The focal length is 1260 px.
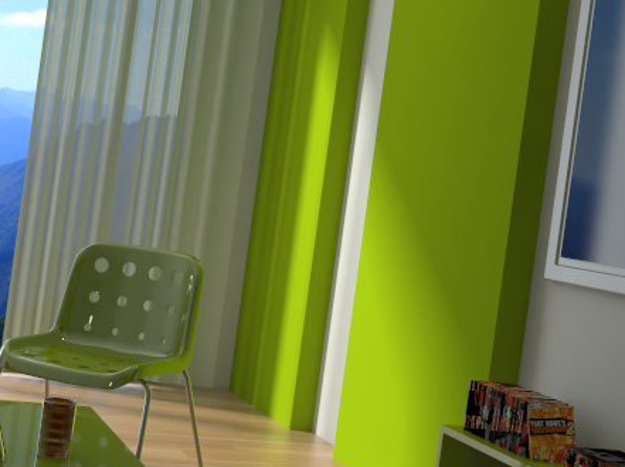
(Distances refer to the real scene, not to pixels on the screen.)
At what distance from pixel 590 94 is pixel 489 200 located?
51cm

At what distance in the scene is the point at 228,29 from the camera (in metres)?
5.92

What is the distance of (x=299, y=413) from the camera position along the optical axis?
5.38 meters

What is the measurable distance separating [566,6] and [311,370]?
213cm

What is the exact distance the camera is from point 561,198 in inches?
147

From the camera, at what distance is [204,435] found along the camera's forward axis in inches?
196

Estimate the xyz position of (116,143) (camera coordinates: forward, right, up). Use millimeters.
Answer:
(5778, -906, 417)

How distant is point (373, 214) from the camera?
4810 millimetres

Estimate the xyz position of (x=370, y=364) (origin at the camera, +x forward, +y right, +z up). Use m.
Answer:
(4.67, 0.21, -0.48)

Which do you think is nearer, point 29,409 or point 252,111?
point 29,409

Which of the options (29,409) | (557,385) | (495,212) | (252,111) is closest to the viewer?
(29,409)

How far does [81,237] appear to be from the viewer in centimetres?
577

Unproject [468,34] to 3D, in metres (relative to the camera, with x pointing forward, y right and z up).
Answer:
(4.25, 0.52, 0.67)

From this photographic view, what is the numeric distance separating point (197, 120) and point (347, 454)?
190 cm

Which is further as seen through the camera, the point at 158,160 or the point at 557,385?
the point at 158,160

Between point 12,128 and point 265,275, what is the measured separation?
645 cm

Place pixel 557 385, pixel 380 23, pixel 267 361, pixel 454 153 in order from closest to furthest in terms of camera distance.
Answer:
pixel 557 385, pixel 454 153, pixel 380 23, pixel 267 361

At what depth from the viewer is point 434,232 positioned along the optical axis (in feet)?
14.1

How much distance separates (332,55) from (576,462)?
8.82 feet

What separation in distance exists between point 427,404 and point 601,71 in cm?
128

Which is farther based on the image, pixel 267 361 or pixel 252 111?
pixel 252 111

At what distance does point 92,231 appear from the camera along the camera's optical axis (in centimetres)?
578

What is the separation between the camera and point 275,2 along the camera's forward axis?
242 inches
